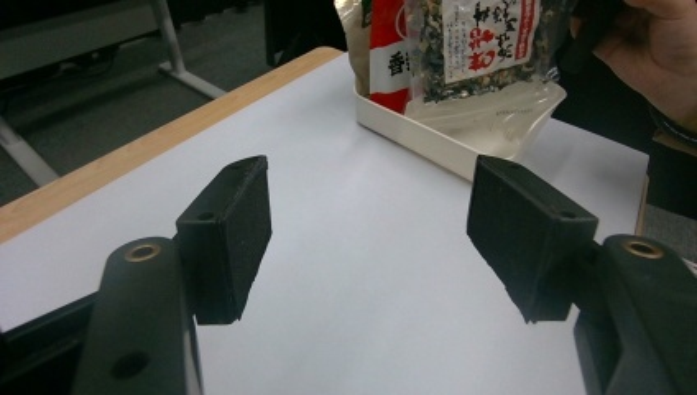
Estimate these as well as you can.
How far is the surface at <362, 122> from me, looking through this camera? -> 494mm.
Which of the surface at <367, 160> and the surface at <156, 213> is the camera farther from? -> The surface at <367, 160>.
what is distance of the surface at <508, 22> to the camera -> 364mm.
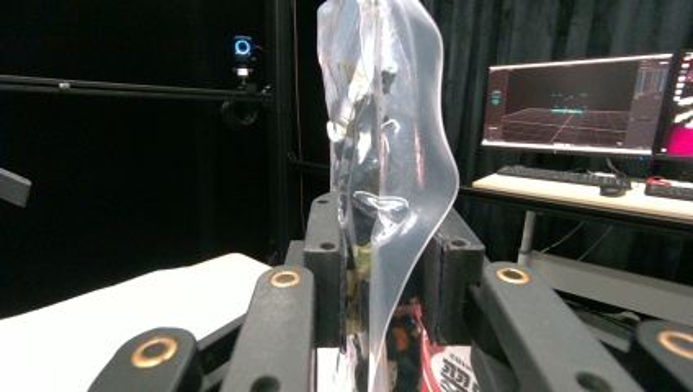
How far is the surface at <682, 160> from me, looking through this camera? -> 1227mm.
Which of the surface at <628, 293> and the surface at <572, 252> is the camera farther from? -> The surface at <572, 252>.
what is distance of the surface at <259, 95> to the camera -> 1610mm.
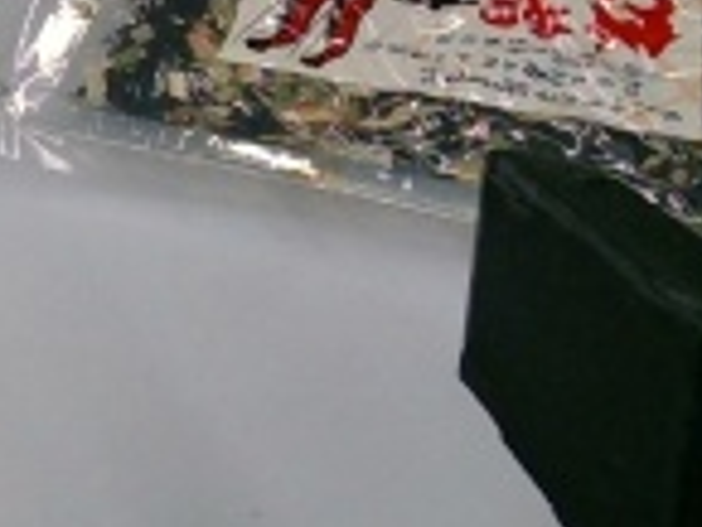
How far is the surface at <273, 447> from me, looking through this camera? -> 231mm.
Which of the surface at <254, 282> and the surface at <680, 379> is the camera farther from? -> The surface at <254, 282>.
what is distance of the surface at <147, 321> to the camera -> 247mm.
